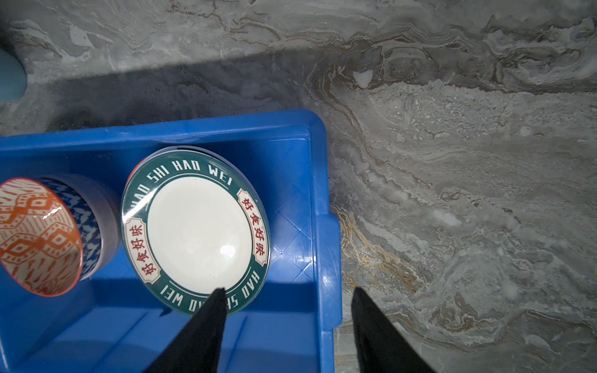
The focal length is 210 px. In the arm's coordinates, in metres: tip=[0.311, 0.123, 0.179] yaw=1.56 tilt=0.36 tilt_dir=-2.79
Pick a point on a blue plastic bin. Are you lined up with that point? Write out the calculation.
Blue plastic bin: at (104, 328)
Spot straight below the gripper: (304, 205)
Offset right in the picture ≈ -0.261 m
Offset up in the picture ≈ -0.156 m
Picture right, in the arm's axes = (cos(yaw), sin(yaw)) = (cos(1.56), sin(1.56)) = (0.011, 1.000)
Picture up, in the arm's axes = (-sin(yaw), cos(yaw)) = (-1.000, 0.011)
Move = offset right * picture right + offset up * picture up = -0.261 * (0.011, 1.000) + (-0.156) * (-1.000, 0.011) = (0.153, -0.263) m
New position = tip + move = (0.311, 0.123) + (0.153, -0.263) = (0.464, -0.140) m
Length of the move = sqrt(0.153^2 + (-0.263)^2) = 0.304 m
Lined up (within 0.02 m)? 0.304 >= 0.02, so no
